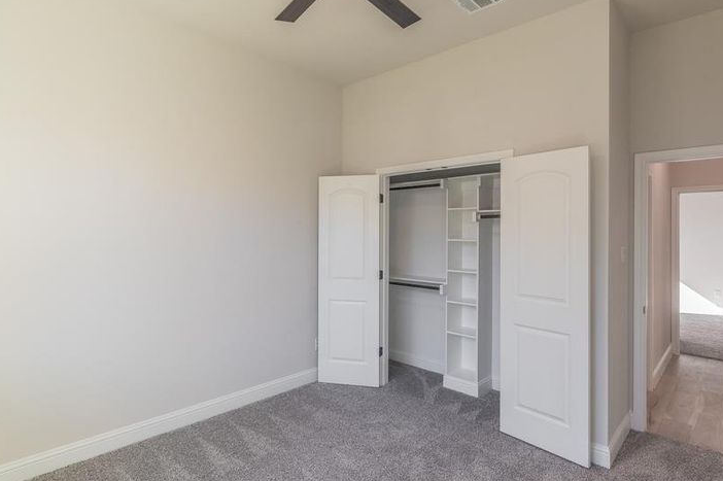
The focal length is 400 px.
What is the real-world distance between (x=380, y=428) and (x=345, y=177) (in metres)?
2.33

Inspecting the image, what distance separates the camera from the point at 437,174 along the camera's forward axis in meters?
4.13

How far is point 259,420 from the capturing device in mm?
3279

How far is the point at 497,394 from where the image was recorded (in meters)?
3.85

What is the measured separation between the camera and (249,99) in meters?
3.59

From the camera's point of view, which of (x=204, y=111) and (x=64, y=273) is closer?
(x=64, y=273)

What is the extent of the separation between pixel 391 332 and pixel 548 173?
281 cm

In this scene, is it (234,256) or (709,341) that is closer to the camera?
(234,256)

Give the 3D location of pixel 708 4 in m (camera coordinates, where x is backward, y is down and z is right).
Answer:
(-2.76, -1.66, 2.43)

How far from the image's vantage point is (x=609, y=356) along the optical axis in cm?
274

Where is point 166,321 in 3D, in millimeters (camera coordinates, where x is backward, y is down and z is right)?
(-3106, 630, -1521)

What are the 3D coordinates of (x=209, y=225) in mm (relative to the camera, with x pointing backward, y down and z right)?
(-3336, -134, -1279)

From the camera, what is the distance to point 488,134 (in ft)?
10.8

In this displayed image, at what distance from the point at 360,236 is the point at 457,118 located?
56.8 inches

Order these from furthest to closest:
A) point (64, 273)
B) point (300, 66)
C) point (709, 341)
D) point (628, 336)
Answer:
point (709, 341), point (300, 66), point (628, 336), point (64, 273)

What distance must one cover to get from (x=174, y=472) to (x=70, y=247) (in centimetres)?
162

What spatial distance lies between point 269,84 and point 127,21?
3.99ft

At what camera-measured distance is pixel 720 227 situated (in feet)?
25.6

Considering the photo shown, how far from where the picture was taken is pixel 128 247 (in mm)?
2897

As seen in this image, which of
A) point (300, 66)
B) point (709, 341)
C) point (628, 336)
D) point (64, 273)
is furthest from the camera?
point (709, 341)

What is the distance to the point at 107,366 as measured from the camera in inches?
111

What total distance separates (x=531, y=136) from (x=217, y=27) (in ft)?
8.60

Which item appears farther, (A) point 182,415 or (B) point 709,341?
(B) point 709,341
